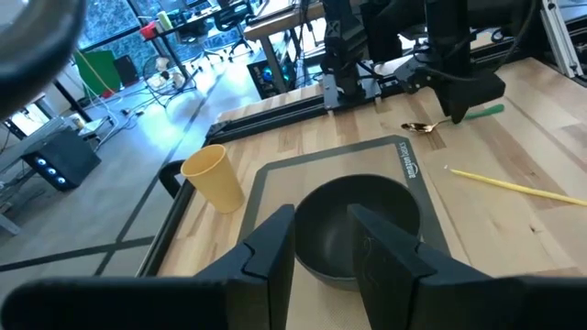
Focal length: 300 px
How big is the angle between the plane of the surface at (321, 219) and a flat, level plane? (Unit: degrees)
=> 64
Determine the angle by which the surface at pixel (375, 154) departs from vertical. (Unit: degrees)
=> 89
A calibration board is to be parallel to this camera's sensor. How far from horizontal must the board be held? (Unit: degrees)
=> 54
